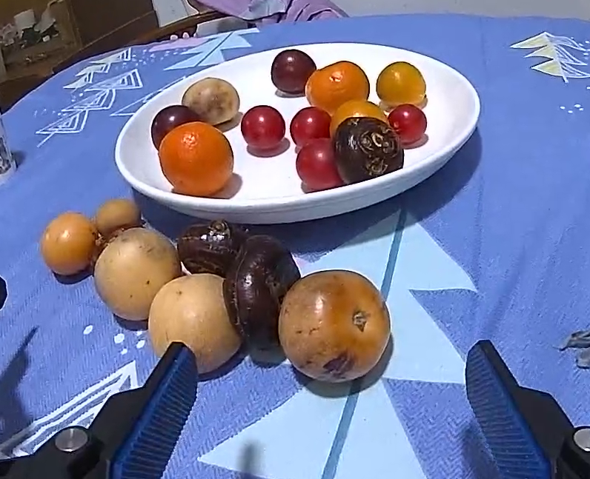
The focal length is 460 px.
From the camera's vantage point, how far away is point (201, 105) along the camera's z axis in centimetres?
32.7

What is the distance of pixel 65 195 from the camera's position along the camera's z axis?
334mm

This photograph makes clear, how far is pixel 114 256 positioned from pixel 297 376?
10.1cm

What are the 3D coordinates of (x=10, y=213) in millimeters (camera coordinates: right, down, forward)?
(-240, -20, 330)

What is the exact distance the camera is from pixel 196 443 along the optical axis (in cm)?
16.6

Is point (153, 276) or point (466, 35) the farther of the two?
point (466, 35)

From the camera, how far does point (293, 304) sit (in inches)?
6.59

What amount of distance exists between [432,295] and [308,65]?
0.795 ft

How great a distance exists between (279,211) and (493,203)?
0.411ft

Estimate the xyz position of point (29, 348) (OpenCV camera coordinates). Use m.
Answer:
(-0.146, 0.059, 0.215)

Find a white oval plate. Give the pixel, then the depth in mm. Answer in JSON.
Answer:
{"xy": [450, 148], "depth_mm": 231}

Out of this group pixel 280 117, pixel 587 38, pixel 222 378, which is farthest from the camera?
pixel 587 38

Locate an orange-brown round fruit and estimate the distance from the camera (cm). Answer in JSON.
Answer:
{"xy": [335, 326], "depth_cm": 15.9}

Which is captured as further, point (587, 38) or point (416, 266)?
point (587, 38)

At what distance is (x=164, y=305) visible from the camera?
0.612 feet

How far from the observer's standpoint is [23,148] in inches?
17.26

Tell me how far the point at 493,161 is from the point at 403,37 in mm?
276

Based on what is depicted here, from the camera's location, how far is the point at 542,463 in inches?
2.55

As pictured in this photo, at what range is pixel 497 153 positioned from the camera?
0.286 metres
